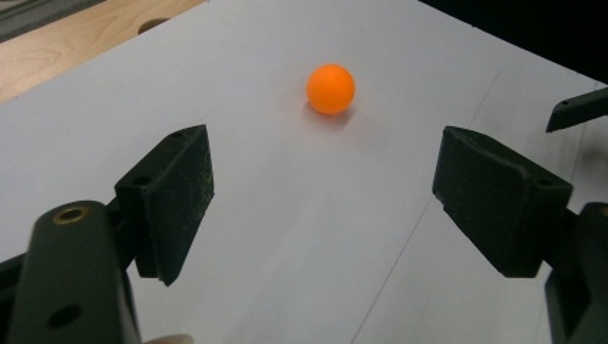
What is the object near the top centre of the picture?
It is an orange ball.
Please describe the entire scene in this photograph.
A small, bright orange ball rests on a pale, smooth surface marked by thin straight lines. The dark jaws of a gripper are visible at the left and right, with the ball lying beyond the gap between them. A strip of light wood appears in the upper left corner, and a black area fills the upper right corner.
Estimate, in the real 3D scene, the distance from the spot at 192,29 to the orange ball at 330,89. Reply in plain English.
6.6 inches or so.
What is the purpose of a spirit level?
A spirit level is used to check whether a surface is horizontal or vertical.
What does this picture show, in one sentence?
The picture shows an orange ball on a pale surface, viewed from between the dark jaws of an open gripper.
